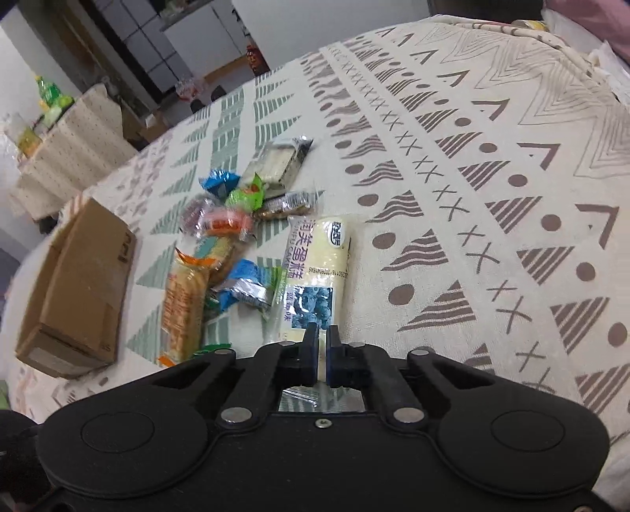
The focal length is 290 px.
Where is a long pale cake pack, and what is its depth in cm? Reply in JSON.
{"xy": [315, 272], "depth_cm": 18.9}
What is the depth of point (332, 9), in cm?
104.6
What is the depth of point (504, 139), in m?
0.21
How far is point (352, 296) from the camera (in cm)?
19.6
